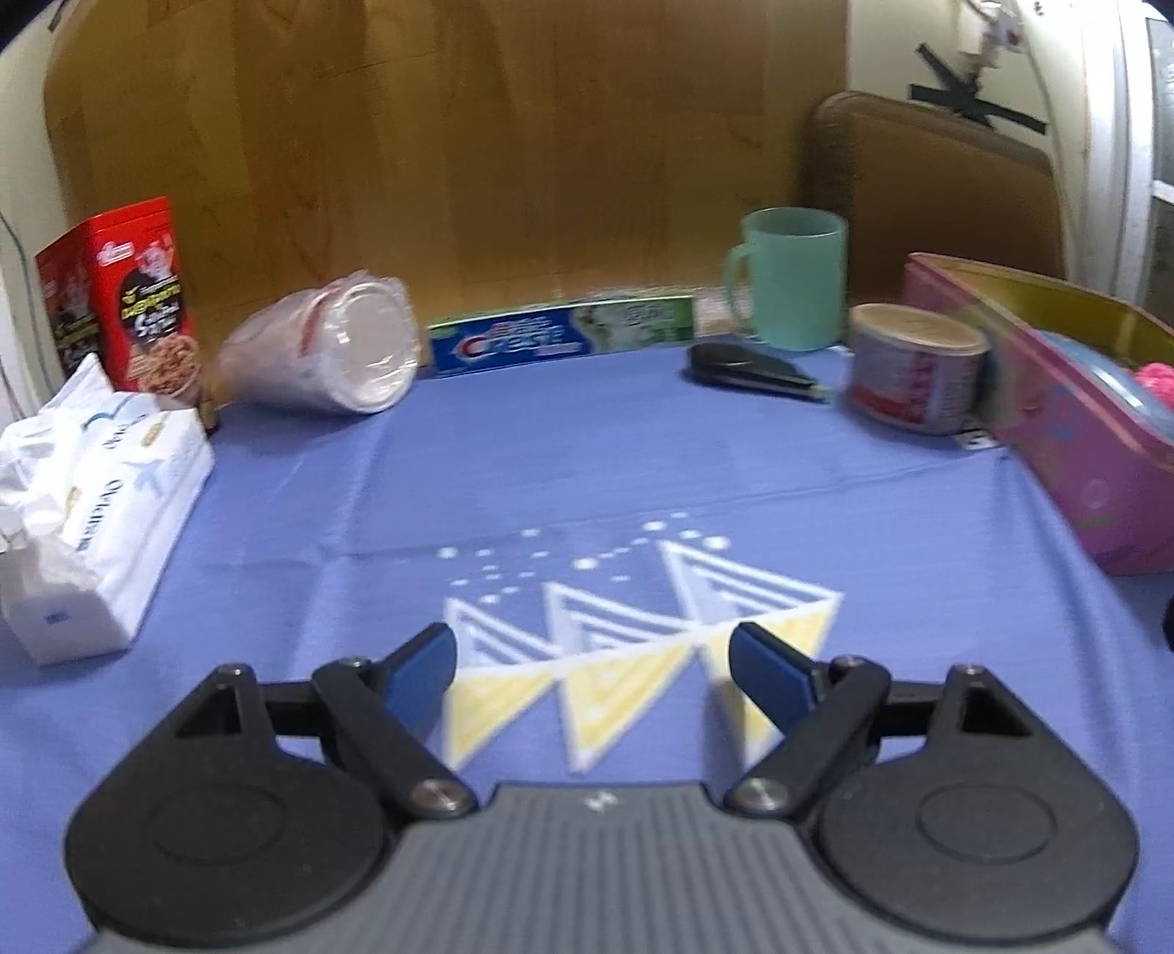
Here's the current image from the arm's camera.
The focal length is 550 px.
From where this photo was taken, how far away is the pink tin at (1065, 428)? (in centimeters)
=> 19cm
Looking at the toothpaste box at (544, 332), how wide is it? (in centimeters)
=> 4cm
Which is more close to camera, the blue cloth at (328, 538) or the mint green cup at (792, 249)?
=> The blue cloth
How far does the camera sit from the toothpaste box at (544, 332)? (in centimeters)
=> 38cm
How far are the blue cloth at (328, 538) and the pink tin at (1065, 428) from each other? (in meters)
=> 0.36m
